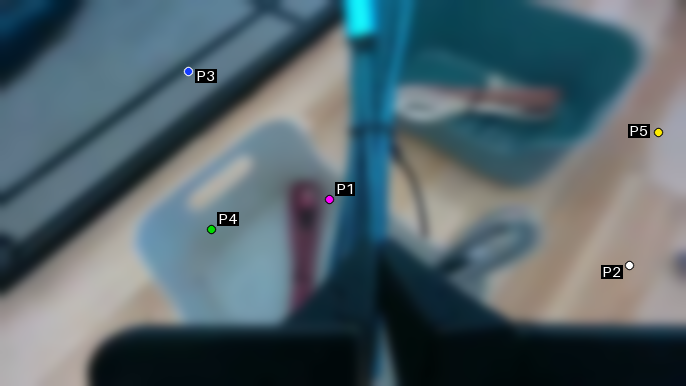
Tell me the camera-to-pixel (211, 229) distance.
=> 28.4 cm
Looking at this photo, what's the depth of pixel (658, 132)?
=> 31.6 cm
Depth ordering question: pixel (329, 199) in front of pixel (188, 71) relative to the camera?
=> Yes
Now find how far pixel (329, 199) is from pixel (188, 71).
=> 168.3 cm
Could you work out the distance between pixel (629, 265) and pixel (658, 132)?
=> 14.5 cm
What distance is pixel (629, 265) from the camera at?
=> 25.9 cm
